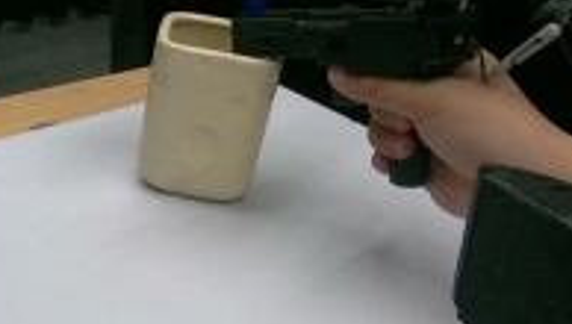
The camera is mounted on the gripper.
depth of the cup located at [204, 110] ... 16.3 in
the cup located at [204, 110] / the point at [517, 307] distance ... 13.1 in
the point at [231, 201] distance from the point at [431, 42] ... 6.7 in
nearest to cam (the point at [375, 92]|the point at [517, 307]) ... the point at [517, 307]
